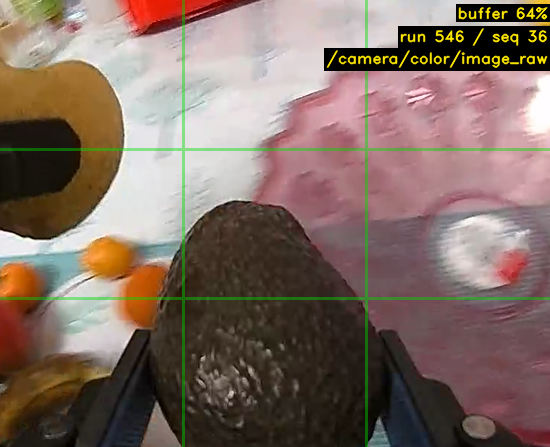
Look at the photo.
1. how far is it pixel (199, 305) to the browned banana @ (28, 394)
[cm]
21.8
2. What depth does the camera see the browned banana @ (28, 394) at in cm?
23.4
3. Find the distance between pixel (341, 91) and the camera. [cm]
28.7
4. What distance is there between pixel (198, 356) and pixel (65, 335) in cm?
24.6
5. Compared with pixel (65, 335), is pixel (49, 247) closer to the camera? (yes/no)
no
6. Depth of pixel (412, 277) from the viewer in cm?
26.5
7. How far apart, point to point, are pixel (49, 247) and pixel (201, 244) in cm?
29.0
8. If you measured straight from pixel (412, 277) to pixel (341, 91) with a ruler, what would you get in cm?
12.8
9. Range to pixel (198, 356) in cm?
8.6
